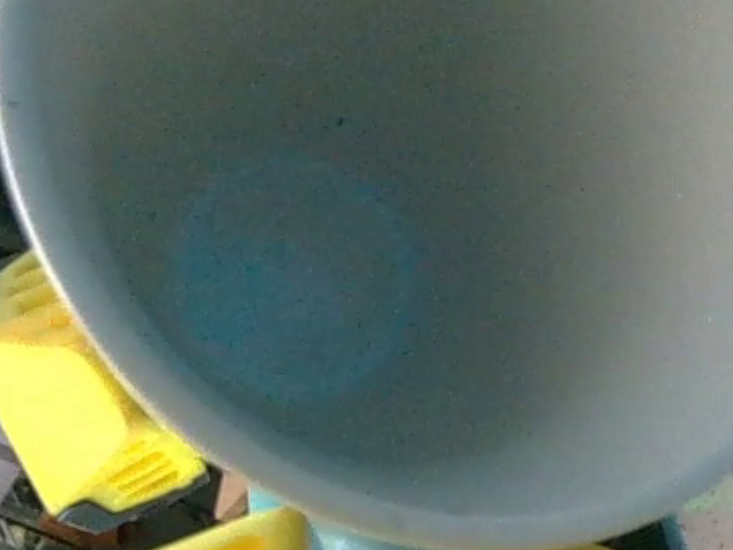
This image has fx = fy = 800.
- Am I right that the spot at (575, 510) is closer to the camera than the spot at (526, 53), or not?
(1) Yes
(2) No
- 1
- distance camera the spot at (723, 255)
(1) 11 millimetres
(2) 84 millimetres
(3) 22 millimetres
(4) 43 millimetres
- 2
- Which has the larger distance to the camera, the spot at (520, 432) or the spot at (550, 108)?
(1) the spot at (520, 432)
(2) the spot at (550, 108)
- 2
